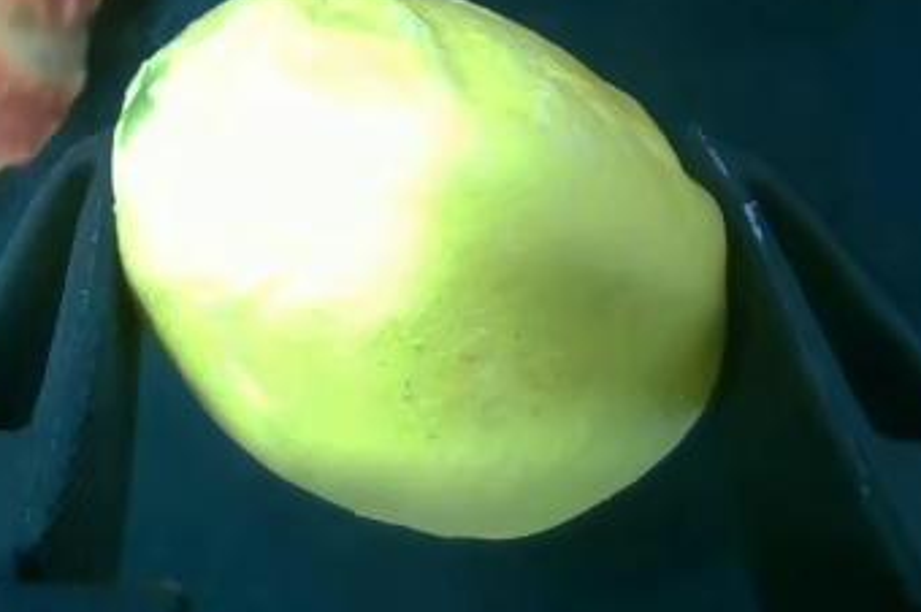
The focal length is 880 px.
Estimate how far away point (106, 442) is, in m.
0.09
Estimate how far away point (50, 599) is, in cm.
6.4
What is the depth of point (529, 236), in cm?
8.8
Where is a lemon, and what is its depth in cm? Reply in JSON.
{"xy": [423, 245], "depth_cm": 8.6}
